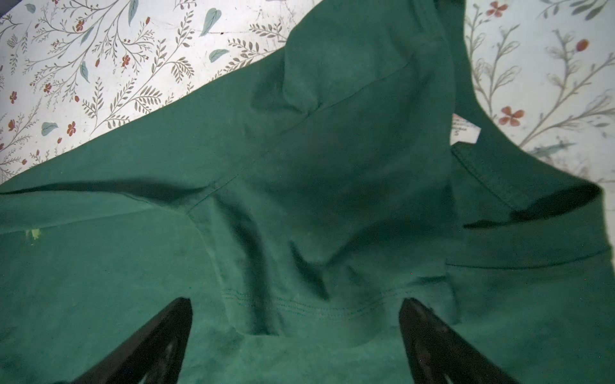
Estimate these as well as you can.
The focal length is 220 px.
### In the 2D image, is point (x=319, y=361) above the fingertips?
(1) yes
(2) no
(2)

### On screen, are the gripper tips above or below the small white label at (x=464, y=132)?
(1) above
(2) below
(2)

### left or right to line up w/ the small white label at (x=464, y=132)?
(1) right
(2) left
(1)

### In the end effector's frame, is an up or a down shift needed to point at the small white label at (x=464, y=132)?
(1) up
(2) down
(1)

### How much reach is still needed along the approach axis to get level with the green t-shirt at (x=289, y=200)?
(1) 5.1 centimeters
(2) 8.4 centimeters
(2)

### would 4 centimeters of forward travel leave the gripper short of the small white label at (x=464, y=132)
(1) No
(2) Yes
(2)

